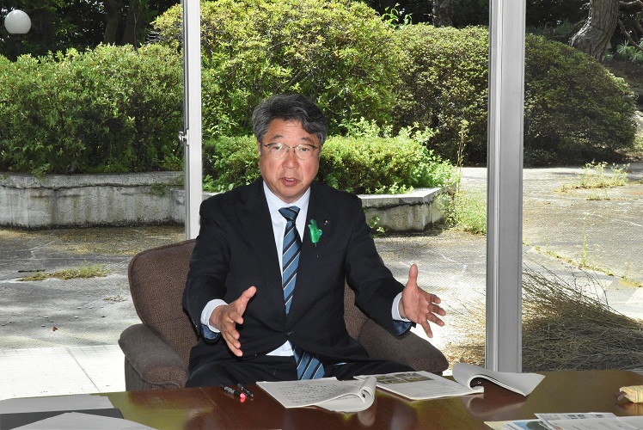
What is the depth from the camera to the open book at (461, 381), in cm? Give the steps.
Edges: (376, 384), (543, 378)
True span across the view ~ 42.4 cm
Apparent span = sqrt((543 - 376)**2 + (384 - 378)**2) = 167 px
Focal length ~ 1930 px
Distance = focal length * true span / apparent span = 1930 * 42.4 / 167 = 490.0 cm
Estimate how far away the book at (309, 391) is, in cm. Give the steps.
Edges: (259, 387), (376, 382)
True span across the view ~ 28.8 cm
Apparent span = sqrt((376 - 259)**2 + (387 - 382)**2) = 117 px
Distance = focal length * true span / apparent span = 1930 * 28.8 / 117 = 475.1 cm
